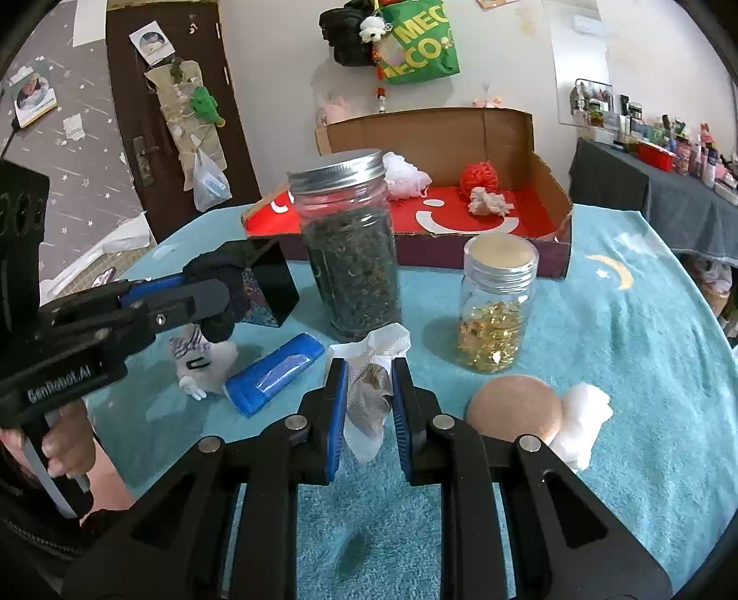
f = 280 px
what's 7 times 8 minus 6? it's 50
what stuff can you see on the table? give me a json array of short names ["large jar with dark contents", "small jar with gold bits", "open cardboard box", "blue packet", "crumpled white tissue", "round tan puff", "white fluffy piece", "small white plush", "black box"]
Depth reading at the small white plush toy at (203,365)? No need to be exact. around 18 centimetres
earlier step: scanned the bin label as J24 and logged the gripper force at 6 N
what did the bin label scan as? the bin label scanned as J24.
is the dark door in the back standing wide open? no, it looks shut
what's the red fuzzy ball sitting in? the open cardboard box
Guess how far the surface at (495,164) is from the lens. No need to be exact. around 39 centimetres
